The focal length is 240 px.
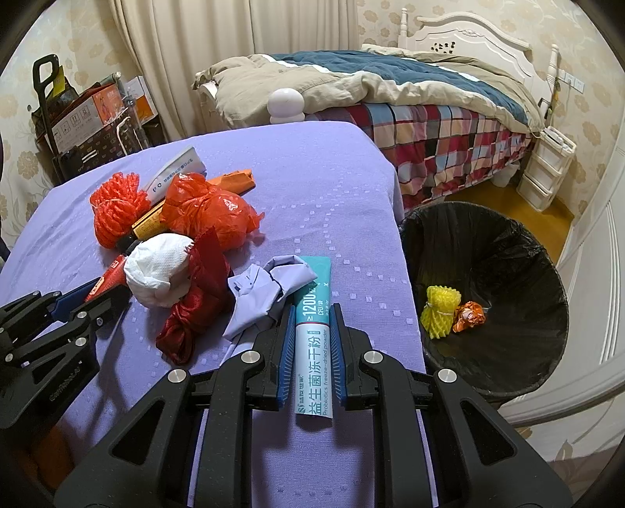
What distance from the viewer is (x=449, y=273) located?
33.1cm

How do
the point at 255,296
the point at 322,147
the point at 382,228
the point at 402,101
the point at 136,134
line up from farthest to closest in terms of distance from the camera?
the point at 136,134 > the point at 402,101 > the point at 322,147 > the point at 382,228 > the point at 255,296

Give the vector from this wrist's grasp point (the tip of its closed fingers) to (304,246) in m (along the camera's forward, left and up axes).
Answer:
(0.030, 0.007, 0.040)

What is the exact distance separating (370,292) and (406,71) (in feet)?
2.450

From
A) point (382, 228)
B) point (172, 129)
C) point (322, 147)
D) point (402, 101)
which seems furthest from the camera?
point (172, 129)

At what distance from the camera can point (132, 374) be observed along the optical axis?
102mm

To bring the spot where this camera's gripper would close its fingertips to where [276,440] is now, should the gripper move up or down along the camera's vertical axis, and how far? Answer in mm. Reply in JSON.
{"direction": "down", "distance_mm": 51}

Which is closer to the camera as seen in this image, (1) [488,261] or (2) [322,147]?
(2) [322,147]

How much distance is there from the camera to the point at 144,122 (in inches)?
46.61

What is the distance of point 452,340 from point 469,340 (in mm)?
27

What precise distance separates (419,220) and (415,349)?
8.46 inches

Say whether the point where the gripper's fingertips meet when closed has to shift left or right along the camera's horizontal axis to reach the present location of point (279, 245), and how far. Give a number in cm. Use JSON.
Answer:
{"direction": "left", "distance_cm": 2.4}

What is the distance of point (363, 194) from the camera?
192 mm

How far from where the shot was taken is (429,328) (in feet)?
0.993

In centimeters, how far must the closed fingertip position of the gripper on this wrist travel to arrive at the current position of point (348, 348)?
4.7

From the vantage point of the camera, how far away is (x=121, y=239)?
15.6 cm

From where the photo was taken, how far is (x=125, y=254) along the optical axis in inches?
5.92

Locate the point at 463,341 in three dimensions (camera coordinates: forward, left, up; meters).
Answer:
(0.278, -0.214, -0.128)

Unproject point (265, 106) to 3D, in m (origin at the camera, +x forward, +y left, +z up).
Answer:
(0.368, 0.085, 0.260)

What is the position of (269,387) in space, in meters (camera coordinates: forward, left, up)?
(0.066, 0.014, -0.043)

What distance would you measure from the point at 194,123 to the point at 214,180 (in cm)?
190.0

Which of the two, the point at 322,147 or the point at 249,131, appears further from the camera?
the point at 249,131

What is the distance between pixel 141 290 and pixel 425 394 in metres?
0.137

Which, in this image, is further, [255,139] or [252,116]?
[252,116]

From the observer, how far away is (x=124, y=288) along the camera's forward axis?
0.127m

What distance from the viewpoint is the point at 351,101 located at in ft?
1.269

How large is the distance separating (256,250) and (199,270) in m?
0.053
